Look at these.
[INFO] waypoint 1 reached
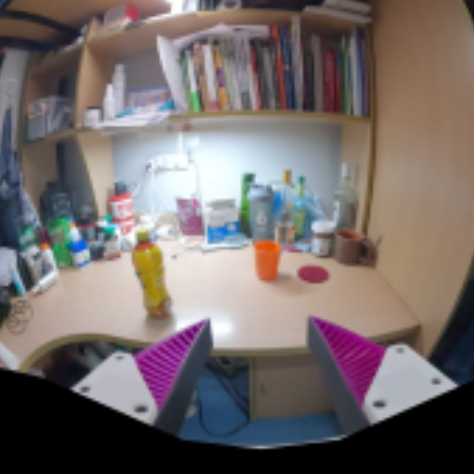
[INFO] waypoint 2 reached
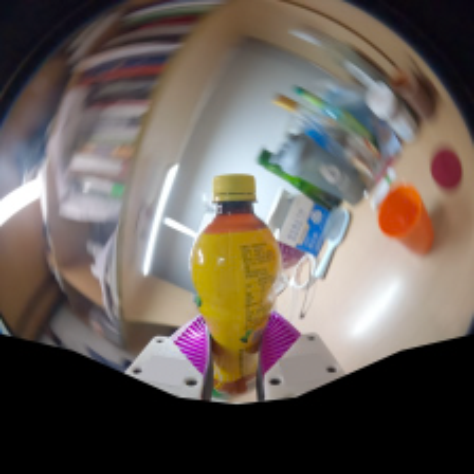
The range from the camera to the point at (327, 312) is 13.2 inches.
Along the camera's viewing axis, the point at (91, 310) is 21.8 inches out.
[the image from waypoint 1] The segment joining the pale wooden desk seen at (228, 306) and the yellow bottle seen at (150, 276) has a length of 8.0 inches.
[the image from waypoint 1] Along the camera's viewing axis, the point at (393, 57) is 16.9 inches out.
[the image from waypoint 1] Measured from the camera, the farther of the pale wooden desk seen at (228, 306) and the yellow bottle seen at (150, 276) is the pale wooden desk.
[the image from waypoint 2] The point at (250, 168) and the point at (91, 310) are 34.6 inches apart.
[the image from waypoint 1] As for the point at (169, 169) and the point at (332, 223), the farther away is the point at (169, 169).
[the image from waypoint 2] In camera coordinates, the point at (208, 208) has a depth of 27.2 inches.
